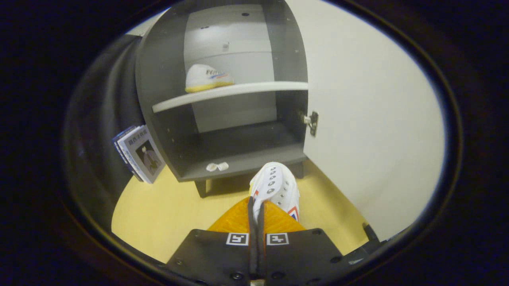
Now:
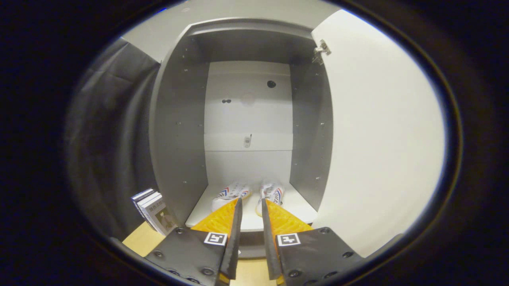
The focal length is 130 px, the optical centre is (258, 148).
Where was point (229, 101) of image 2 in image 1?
[207, 27]
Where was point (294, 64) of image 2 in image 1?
[264, 4]
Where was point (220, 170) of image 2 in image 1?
hidden
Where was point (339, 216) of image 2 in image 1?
[330, 60]
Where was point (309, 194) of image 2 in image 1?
[295, 73]
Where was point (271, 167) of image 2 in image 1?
[252, 68]
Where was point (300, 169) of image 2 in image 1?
[281, 60]
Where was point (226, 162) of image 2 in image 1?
hidden
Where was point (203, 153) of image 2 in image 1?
[183, 64]
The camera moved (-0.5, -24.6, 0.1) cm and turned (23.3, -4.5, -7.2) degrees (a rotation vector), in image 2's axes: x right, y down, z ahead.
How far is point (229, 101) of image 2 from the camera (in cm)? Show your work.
Match in image 1: (207, 27)
Lens distortion: too large to triangulate
Depth ~ 46.7 cm
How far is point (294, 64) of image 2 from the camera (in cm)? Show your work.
Match in image 1: (264, 4)
Lens distortion: too large to triangulate
Depth ~ 41.9 cm
